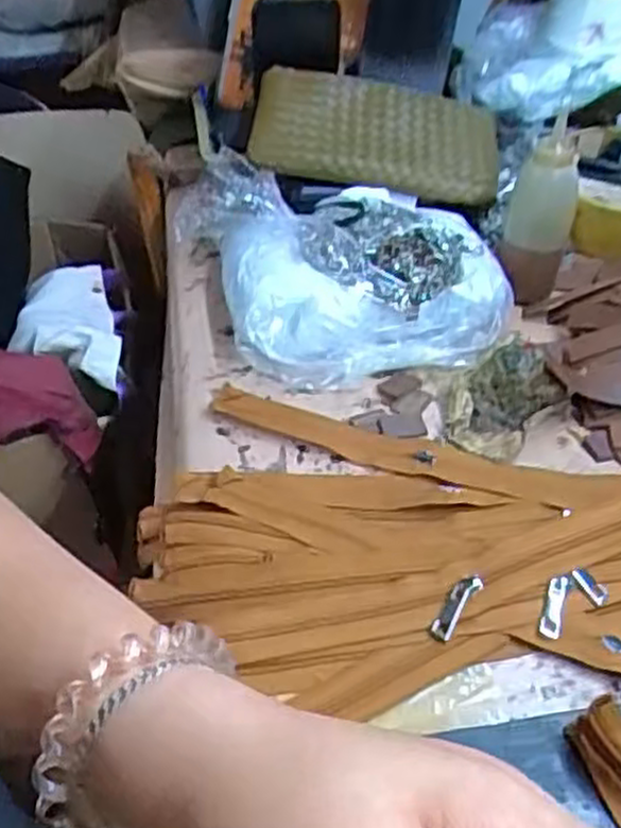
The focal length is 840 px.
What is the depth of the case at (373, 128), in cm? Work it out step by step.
Endpoints: (253, 117), (499, 162)
Real span: about 21.4 cm
Span in pixels = sqrt((499 - 253)^2 + (162 - 117)^2) = 250 px
Depth = focal length * real span / span in pixels = 840 * 21.4 / 250 = 71.9 cm
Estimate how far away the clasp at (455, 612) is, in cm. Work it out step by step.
Endpoints: (476, 575), (435, 640)
Real span: about 4.2 cm
Span in pixels = sqrt((476 - 435)^2 + (640 - 575)^2) = 77 px
Depth = focal length * real span / span in pixels = 840 * 4.2 / 77 = 45.8 cm
